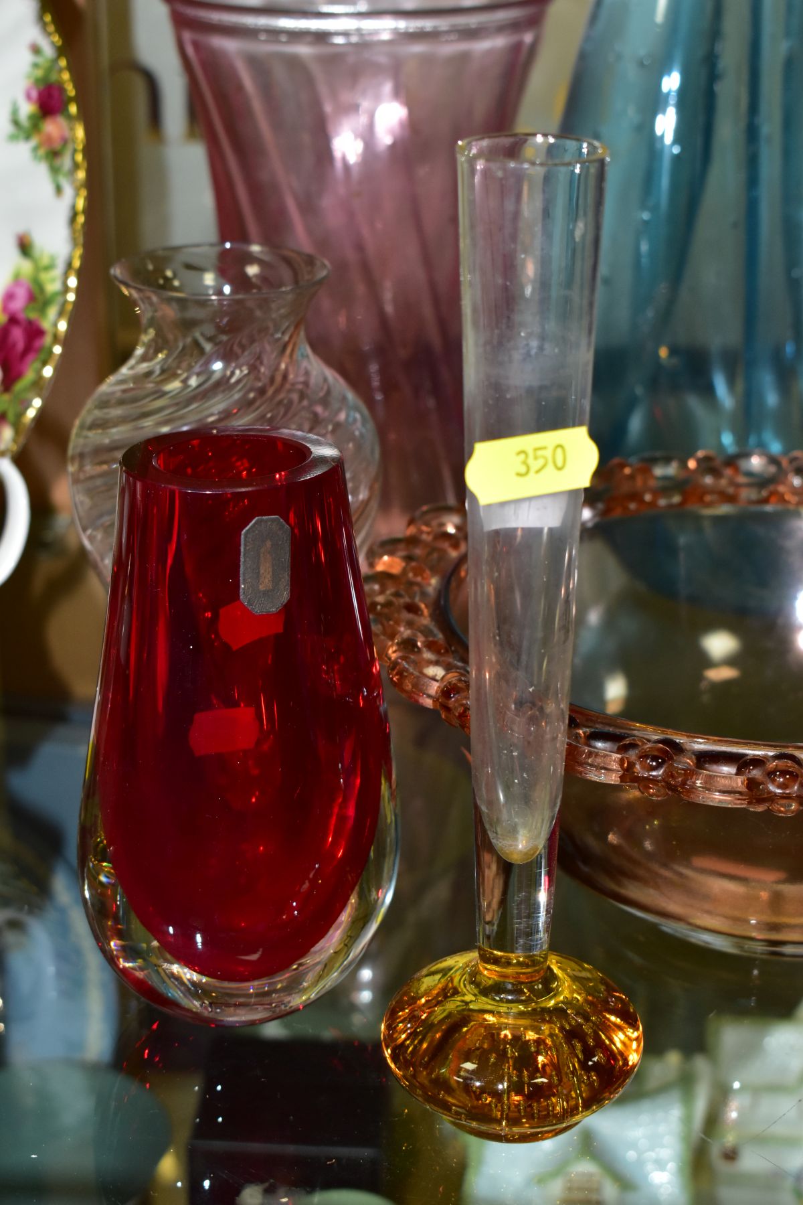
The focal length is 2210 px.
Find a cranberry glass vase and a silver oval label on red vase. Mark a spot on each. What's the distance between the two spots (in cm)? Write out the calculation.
Cranberry glass vase: pixel (239, 733), depth ≈ 44.8 cm
Silver oval label on red vase: pixel (265, 566), depth ≈ 44.3 cm
Gap across the image ≈ 3.4 cm
Depth gap = 44.8 − 44.3 = 0.5 cm
Distance = √(gap across the image² + depth gap²) = √(3.4² + 0.5²) = 3.4 cm
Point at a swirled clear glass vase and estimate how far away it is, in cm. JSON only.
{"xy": [217, 373], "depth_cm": 55.4}
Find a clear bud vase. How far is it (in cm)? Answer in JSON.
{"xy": [520, 656], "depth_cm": 43.7}
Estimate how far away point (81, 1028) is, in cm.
50.6
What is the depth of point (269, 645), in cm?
44.8
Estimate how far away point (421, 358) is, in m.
0.650
